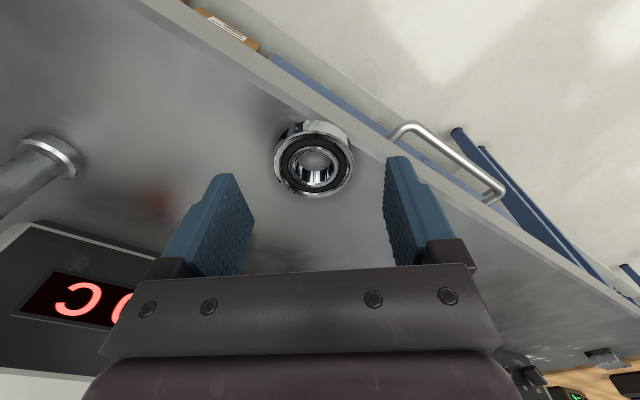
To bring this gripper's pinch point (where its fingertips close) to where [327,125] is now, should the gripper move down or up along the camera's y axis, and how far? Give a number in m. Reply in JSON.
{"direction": "up", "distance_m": 0.040}

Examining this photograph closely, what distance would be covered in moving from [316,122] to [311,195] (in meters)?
0.05

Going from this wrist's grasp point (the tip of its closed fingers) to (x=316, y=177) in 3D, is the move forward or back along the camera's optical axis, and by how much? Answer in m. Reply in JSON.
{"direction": "forward", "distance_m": 0.033}

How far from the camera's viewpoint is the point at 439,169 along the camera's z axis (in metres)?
0.35

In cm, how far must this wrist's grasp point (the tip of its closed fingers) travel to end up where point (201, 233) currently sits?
5.9

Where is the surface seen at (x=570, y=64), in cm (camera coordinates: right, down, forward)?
(92.9, -50.2, 88.5)

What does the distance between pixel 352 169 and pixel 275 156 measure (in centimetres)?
4.8

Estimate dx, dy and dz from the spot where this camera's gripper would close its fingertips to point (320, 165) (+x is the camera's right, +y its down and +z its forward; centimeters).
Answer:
(0.4, -2.0, 3.6)

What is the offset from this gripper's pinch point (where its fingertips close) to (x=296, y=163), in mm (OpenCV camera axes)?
(-12, -21, 30)

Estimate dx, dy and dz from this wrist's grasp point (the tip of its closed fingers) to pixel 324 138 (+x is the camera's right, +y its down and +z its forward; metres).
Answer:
(0.007, -0.031, 0.005)

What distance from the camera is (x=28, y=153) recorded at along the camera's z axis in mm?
144

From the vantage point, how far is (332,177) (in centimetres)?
15.5

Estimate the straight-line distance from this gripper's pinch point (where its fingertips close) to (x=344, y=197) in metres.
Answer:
0.06

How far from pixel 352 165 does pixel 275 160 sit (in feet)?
0.16

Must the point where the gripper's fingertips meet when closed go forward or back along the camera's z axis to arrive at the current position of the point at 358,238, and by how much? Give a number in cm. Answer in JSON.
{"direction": "forward", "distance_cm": 9.3}

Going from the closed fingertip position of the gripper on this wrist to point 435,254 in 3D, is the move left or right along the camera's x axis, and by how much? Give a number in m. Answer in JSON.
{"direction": "right", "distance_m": 0.039}

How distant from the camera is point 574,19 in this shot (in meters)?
0.79

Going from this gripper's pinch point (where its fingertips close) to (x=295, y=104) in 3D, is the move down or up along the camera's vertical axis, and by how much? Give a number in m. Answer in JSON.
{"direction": "up", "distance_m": 0.052}

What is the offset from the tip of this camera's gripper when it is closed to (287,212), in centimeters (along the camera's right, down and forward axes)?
(-2.3, 1.5, 7.0)

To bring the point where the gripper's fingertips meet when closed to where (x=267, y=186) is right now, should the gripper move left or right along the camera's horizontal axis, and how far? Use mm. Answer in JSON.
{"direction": "left", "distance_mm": 36}
